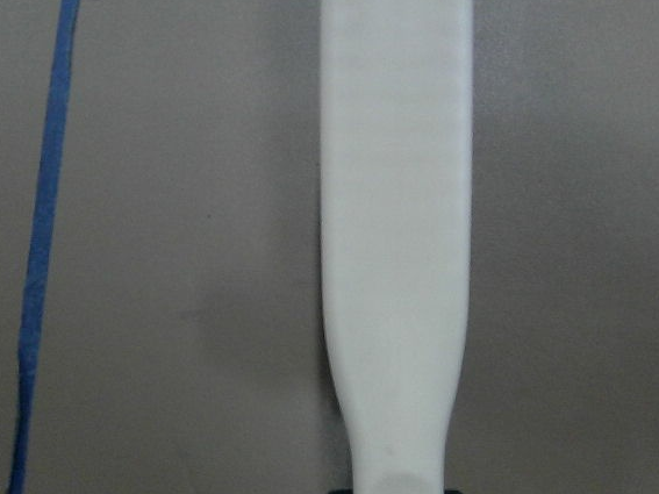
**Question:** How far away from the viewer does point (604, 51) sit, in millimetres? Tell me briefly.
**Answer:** Looking through the camera, point (604, 51) is about 209 millimetres away.

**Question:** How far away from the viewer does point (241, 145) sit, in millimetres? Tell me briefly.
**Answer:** Looking through the camera, point (241, 145) is about 228 millimetres away.

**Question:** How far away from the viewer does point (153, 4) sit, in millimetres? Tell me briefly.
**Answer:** Looking through the camera, point (153, 4) is about 236 millimetres away.

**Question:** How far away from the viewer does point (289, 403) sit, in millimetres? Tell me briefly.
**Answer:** Looking through the camera, point (289, 403) is about 221 millimetres away.

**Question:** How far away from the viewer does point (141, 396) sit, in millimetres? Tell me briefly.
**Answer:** Looking through the camera, point (141, 396) is about 230 millimetres away.

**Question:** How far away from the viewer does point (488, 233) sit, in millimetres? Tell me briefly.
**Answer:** Looking through the camera, point (488, 233) is about 213 millimetres away.

